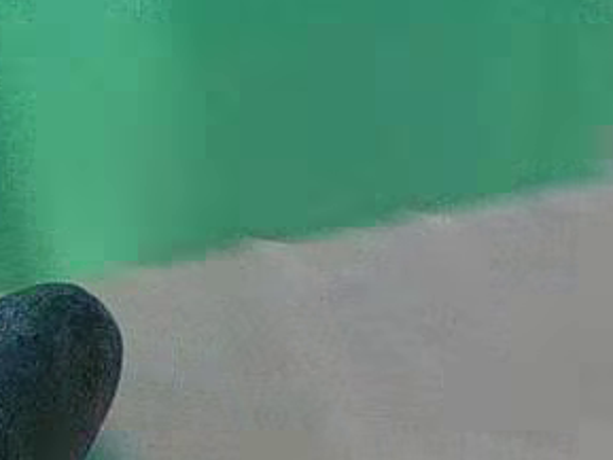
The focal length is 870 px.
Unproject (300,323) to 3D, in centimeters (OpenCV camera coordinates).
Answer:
(-0.3, 4.2, 38.6)

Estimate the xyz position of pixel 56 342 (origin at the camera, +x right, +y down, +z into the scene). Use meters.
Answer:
(-0.025, 0.011, 0.085)

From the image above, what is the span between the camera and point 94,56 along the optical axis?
0.397m

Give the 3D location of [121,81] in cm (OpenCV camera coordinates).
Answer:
(-8.5, -6.8, 40.4)

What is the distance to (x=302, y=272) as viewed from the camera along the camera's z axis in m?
0.420

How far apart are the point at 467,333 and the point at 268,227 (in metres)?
0.130

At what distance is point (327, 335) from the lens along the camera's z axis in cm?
37.6

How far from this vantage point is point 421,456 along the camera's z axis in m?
0.308

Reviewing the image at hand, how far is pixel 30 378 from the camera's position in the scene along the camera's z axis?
7.8 centimetres

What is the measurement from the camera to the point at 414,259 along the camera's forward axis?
1.367 ft

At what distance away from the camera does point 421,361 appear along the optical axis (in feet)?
1.156

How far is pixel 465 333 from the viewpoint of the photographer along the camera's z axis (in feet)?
1.193

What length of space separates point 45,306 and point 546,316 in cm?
30.8

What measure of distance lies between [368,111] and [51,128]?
0.151m

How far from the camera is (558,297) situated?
14.87 inches

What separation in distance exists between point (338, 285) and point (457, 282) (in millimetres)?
55

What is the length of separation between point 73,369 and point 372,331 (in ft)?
0.954
